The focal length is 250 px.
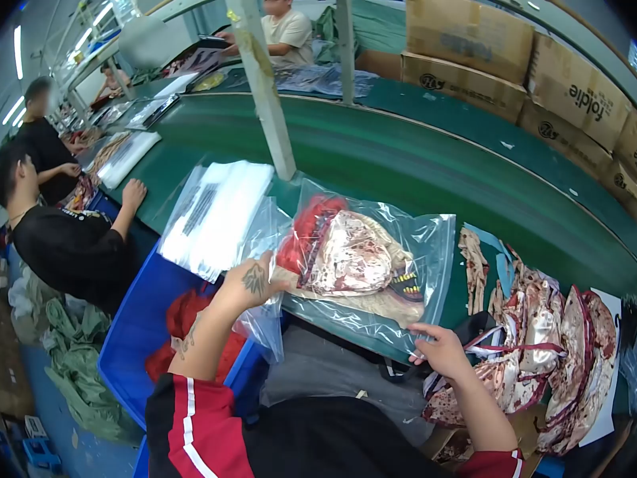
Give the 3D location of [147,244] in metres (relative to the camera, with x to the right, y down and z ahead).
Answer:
(-0.622, 0.016, 0.738)

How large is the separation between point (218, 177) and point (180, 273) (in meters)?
0.39

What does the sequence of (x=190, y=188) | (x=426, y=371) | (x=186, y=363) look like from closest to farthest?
1. (x=186, y=363)
2. (x=426, y=371)
3. (x=190, y=188)

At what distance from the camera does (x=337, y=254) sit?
1.595 ft

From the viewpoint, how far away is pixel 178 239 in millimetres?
592

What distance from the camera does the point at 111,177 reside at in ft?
2.69

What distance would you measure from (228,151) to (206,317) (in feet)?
2.02

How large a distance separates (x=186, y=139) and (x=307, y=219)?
761 millimetres

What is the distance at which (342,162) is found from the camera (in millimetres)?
695

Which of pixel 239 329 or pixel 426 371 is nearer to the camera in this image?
pixel 426 371

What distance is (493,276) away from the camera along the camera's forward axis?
47.9 cm

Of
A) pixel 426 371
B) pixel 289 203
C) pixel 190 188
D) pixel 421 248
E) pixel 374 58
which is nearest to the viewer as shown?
pixel 426 371

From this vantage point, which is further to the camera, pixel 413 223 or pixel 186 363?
pixel 413 223

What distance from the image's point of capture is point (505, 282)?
44.9cm

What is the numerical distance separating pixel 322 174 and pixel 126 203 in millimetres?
682

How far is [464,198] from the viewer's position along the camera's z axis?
568mm

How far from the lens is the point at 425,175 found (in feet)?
2.03

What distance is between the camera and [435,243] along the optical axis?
0.49 metres

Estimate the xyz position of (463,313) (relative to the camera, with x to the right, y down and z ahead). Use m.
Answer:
(0.309, 0.157, 0.438)

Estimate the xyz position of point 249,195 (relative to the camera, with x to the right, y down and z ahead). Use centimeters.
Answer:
(-18.5, -11.6, 63.6)

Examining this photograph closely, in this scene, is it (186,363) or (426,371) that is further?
(426,371)

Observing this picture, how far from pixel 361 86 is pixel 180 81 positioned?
1.28m

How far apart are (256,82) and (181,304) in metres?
0.82
